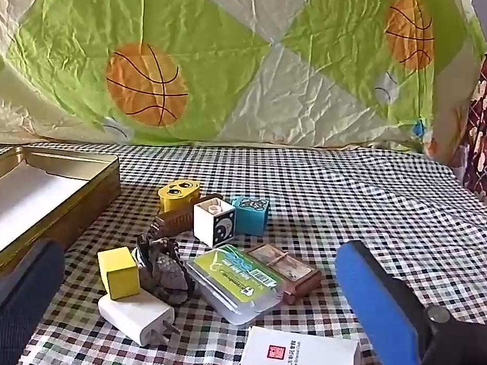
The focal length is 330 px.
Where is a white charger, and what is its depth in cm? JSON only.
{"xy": [142, 316], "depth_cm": 21.1}
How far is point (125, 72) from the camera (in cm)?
58.7
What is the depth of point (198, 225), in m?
0.34
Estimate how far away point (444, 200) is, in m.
0.40
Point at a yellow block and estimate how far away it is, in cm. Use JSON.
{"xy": [119, 272], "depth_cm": 21.9}
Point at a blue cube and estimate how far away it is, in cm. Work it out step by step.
Location: (253, 212)
Opposite edges: (247, 233), (251, 197)
Size in the image = sqrt((251 - 247)^2 + (233 - 197)^2) = 36 px
Actual size ≈ 4.1 cm
Depth = focal length * actual size / size in the image = 330 * 4.1 / 36 = 37.6 cm
